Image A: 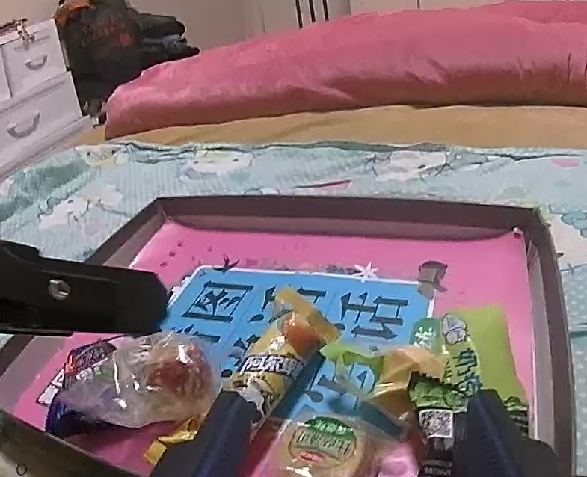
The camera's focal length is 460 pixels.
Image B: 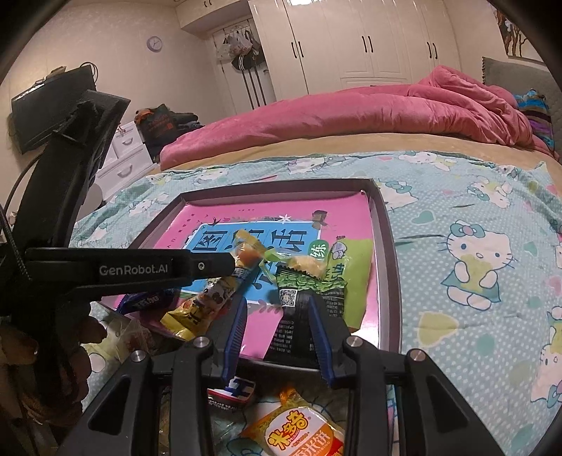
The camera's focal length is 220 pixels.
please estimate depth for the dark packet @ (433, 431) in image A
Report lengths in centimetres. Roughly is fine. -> 15
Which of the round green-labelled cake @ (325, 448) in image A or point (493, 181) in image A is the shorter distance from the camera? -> round green-labelled cake @ (325, 448) in image A
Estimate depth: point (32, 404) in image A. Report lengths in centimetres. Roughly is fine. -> 23
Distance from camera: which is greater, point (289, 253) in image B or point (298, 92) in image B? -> point (298, 92) in image B
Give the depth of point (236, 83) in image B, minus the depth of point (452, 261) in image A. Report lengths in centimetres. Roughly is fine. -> 226
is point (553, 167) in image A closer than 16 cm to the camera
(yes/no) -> no
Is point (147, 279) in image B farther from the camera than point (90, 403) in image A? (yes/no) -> no
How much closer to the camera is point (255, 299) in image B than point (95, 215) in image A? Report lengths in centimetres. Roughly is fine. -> 28
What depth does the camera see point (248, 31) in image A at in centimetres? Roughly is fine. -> 332
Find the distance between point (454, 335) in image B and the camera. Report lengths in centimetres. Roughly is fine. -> 11
